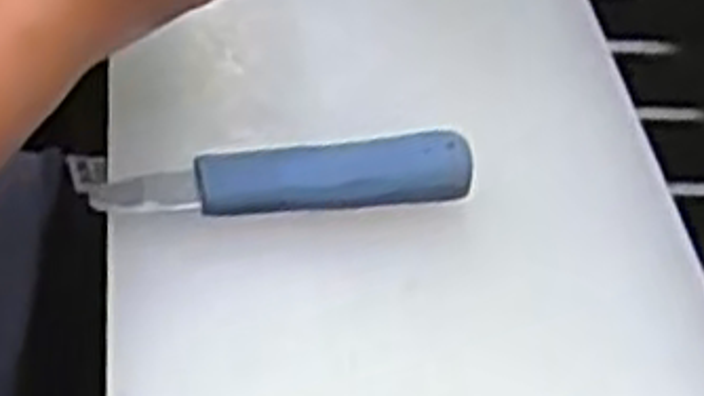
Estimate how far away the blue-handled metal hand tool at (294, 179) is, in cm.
58.6
